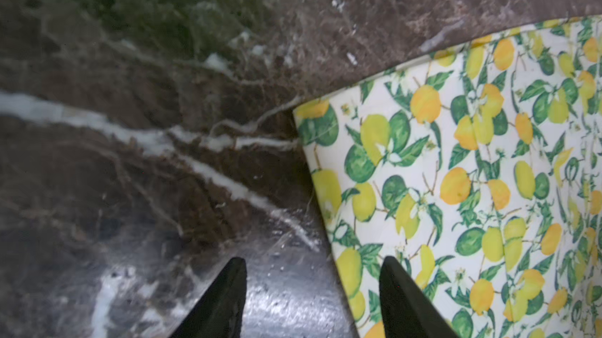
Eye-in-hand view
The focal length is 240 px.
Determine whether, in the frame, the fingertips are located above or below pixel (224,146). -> Below
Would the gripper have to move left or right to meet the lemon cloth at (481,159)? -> Right
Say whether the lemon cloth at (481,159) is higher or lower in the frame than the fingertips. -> Higher
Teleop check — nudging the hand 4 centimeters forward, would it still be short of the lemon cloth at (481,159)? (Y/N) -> Y
